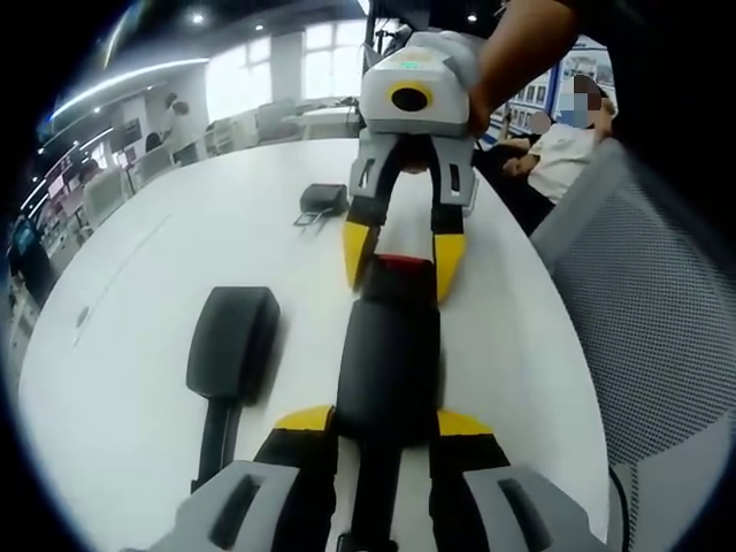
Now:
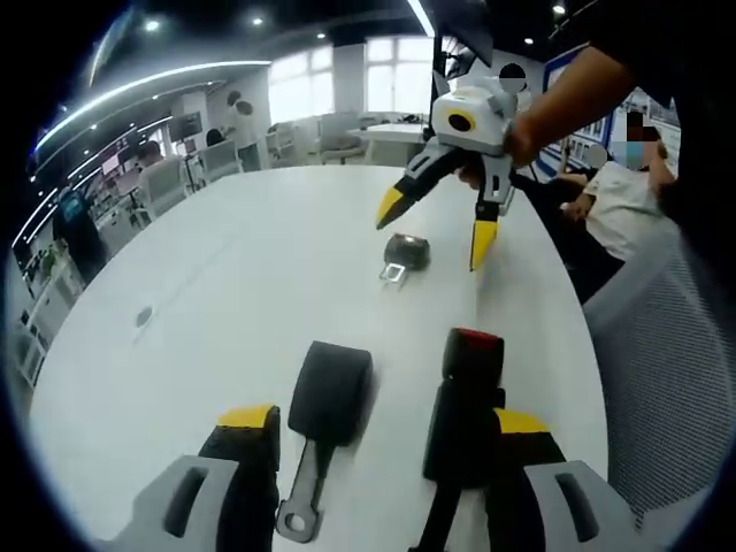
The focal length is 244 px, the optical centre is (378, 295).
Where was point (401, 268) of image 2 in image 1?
[319, 214]
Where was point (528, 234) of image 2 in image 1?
hidden
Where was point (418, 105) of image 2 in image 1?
[354, 87]
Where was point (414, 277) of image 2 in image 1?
[333, 220]
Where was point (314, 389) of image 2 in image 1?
[209, 336]
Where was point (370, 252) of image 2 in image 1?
[289, 207]
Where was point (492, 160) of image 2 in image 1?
moved
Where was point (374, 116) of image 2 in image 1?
[311, 103]
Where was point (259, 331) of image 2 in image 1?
[174, 299]
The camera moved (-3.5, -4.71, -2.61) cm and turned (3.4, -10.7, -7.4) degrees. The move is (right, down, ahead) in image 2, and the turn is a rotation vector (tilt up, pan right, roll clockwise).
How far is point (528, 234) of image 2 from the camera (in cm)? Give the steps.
Match in image 1: hidden, so can't triangulate
Depth by eye ~ 38.6 cm
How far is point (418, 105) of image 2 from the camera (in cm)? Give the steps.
Match in image 1: (354, 87)
Lens distortion: too large to triangulate
Depth by eye ~ 372.2 cm
